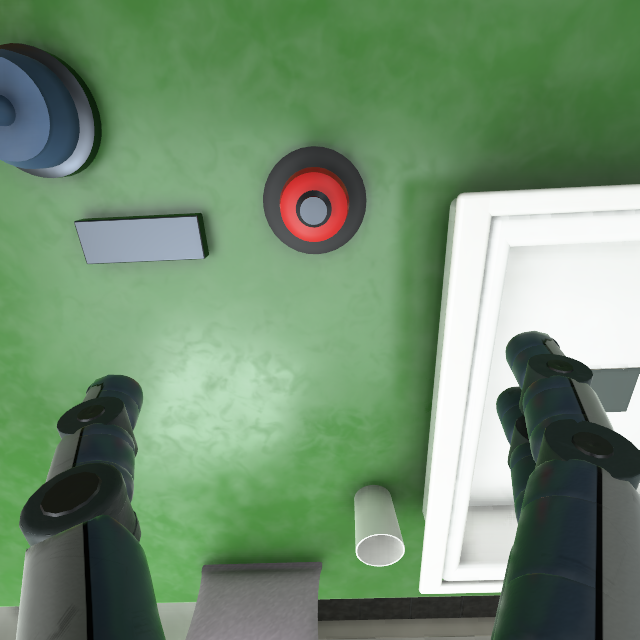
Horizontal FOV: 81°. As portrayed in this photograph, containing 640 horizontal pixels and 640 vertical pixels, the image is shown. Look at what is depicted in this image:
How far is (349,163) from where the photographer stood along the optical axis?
0.397m

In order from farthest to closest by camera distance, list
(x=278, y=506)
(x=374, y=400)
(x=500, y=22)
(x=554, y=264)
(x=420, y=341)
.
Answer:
1. (x=278, y=506)
2. (x=374, y=400)
3. (x=420, y=341)
4. (x=554, y=264)
5. (x=500, y=22)

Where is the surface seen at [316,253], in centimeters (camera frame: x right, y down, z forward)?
(-0.4, -7.9, 43.7)

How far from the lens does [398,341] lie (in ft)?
1.618

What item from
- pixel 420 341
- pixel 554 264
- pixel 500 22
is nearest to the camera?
pixel 500 22

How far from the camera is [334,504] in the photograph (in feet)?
2.025

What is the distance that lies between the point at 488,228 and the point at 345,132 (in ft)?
0.612

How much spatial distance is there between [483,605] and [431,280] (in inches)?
100.78

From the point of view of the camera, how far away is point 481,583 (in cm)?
50.5

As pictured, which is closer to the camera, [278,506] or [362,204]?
[362,204]

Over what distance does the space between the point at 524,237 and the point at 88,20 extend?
0.454 m

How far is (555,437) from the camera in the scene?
0.068 m

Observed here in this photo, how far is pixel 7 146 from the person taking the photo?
1.146 ft

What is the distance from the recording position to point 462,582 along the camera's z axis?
0.507 m

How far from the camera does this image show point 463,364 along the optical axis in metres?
0.363

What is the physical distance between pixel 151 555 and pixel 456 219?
0.755 meters

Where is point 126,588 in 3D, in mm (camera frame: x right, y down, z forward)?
(-30, 41, 57)

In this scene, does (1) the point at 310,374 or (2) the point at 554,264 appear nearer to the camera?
(2) the point at 554,264

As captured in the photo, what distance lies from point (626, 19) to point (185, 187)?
1.536ft

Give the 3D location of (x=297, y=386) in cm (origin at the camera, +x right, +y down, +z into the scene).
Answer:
(-3.2, 9.4, 52.3)

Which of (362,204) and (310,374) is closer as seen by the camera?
(362,204)

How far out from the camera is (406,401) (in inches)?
20.96

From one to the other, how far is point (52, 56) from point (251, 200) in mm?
224
